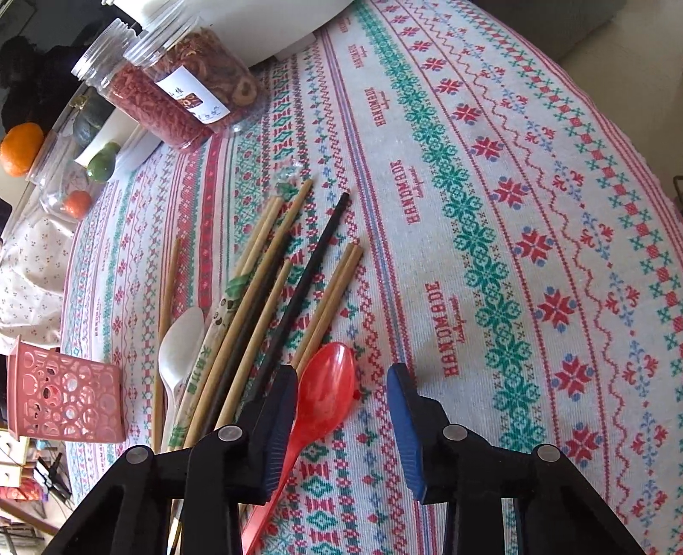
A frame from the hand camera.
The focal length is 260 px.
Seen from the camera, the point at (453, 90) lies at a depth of 6.1 inches.
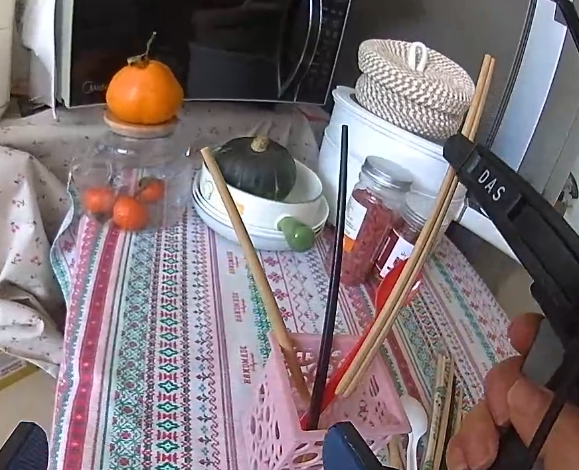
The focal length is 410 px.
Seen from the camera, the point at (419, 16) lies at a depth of 27.8 inches.
